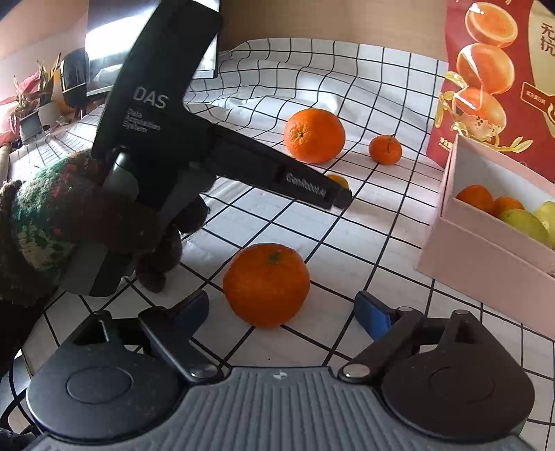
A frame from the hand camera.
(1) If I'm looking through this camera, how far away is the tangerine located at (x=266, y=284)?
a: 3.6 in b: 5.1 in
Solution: b
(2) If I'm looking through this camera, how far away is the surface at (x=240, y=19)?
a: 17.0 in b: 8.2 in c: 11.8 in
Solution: a
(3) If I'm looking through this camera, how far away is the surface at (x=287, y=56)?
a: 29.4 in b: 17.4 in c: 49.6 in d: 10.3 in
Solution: b
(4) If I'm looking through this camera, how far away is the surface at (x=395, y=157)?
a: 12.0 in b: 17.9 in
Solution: a
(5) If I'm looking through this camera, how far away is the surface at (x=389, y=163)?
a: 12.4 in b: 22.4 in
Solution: a
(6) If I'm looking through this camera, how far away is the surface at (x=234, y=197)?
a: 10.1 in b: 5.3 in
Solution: a
